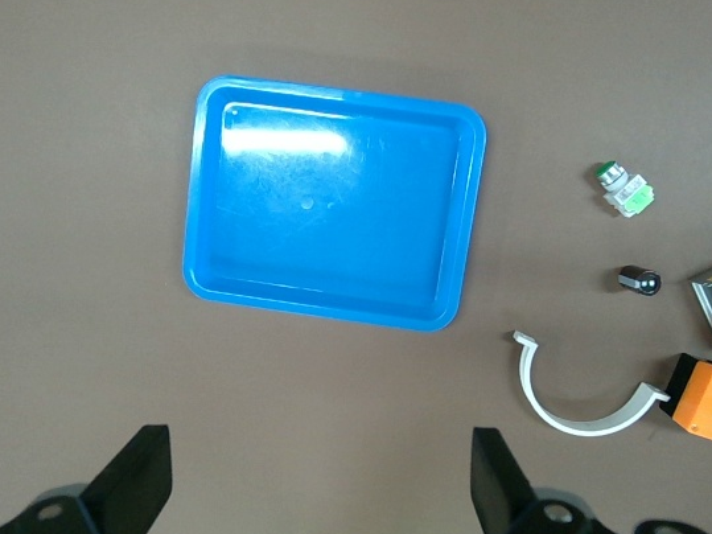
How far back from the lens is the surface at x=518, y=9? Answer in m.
0.574 meters or so.
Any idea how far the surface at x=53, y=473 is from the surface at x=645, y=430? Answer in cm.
Close to 78.7 centimeters.
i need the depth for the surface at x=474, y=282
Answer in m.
0.627 meters from the camera.
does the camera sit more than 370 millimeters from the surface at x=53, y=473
yes
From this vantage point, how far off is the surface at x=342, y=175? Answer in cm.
Somewhere near 61.4 centimeters.
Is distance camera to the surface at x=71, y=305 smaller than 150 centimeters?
yes
